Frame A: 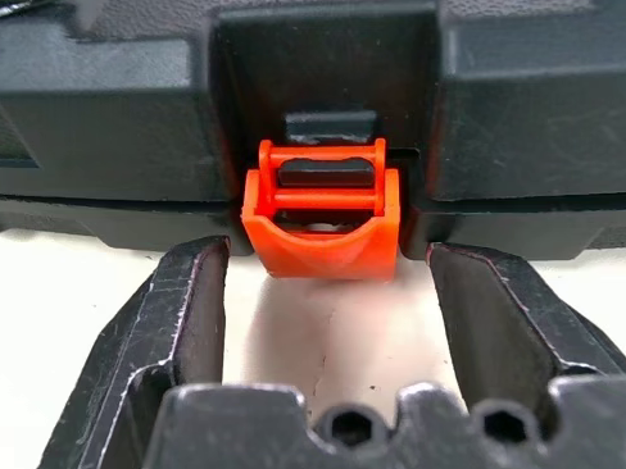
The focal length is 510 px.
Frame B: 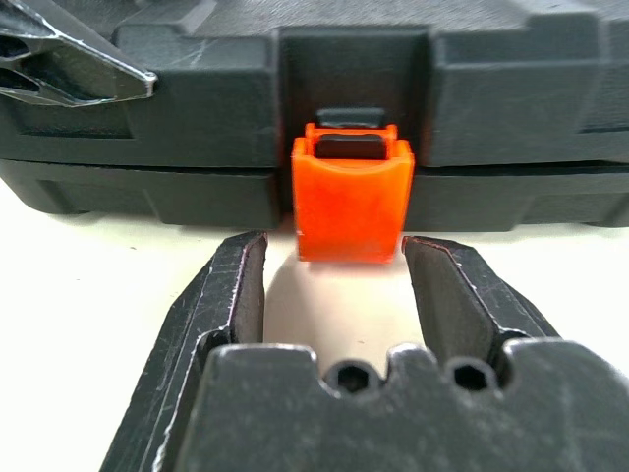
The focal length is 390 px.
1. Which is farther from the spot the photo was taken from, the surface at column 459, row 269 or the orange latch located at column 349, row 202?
the orange latch located at column 349, row 202
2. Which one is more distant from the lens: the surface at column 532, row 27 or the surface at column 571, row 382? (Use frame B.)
the surface at column 532, row 27
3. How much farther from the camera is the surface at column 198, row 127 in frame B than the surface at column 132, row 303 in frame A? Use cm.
2.2 cm
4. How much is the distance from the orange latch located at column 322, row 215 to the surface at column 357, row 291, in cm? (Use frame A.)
2.9 cm
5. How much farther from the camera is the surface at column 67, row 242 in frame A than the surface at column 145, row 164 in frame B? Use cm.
2.6 cm
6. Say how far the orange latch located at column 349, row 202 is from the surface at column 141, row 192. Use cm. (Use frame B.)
6.3 cm
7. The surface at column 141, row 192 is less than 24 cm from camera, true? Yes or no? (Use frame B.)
yes
